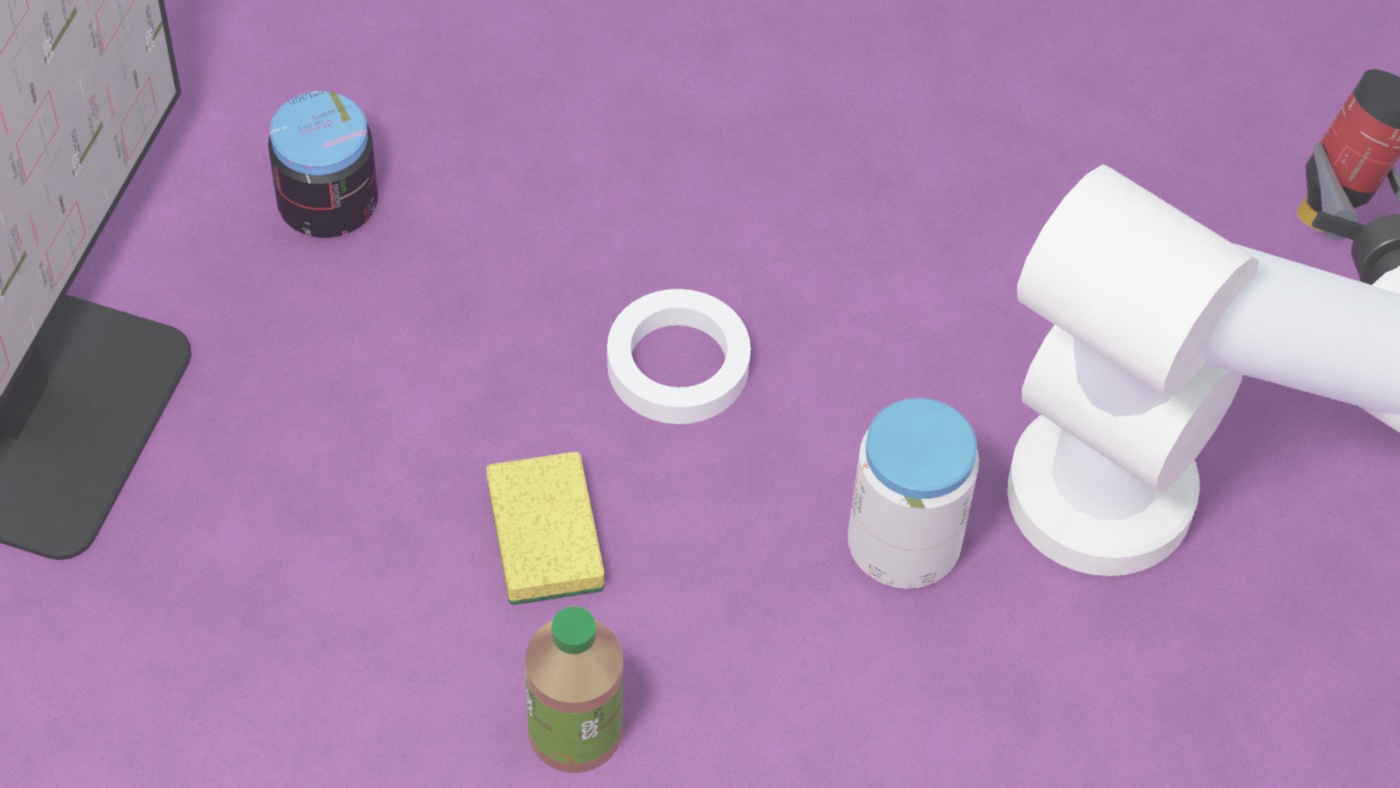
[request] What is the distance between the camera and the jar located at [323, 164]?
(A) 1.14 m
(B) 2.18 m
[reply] (B)
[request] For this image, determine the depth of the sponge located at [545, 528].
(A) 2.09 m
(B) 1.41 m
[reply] (A)
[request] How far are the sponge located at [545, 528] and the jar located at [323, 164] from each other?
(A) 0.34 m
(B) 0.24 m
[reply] (A)
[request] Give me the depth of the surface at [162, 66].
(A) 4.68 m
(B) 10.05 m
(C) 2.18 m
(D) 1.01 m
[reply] (C)
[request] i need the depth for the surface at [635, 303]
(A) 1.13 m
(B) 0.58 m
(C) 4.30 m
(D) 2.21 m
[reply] (D)
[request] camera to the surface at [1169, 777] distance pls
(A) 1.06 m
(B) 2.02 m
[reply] (B)
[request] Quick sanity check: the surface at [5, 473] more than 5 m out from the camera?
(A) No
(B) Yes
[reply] (A)
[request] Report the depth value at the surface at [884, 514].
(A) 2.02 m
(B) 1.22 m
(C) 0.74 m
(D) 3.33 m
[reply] (A)
